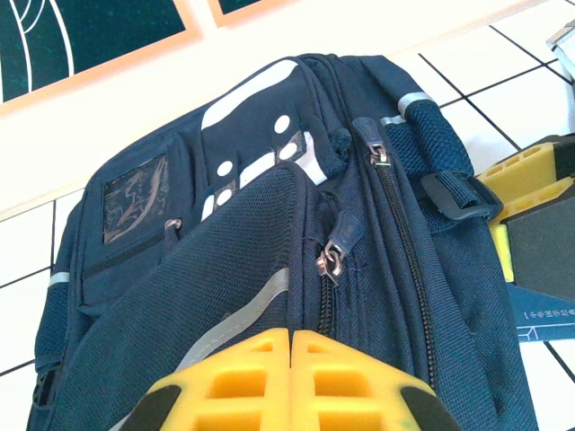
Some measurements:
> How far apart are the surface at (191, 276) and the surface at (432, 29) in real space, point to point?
47.7 cm
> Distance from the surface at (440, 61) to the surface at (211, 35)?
27.9 cm
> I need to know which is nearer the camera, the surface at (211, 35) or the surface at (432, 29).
the surface at (211, 35)
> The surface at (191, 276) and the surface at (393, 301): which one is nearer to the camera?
the surface at (393, 301)
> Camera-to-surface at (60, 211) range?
43.1 cm
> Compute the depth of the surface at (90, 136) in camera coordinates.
43.4 cm
